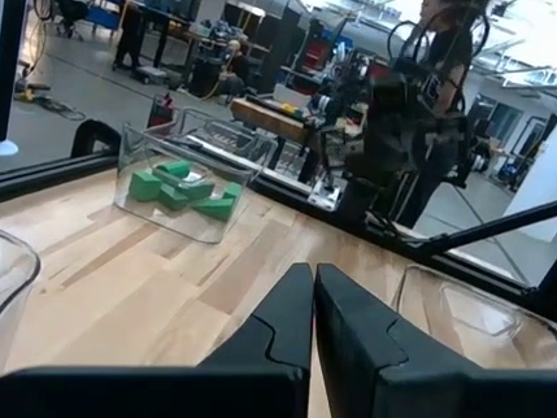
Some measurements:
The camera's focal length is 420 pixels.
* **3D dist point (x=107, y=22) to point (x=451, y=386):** 229 inches
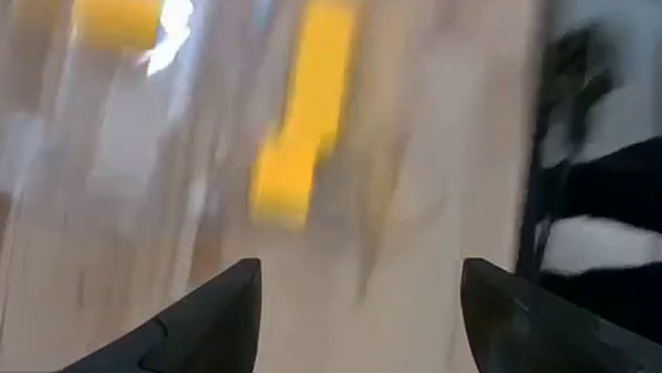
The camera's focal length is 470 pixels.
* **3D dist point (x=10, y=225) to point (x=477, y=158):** 11 inches
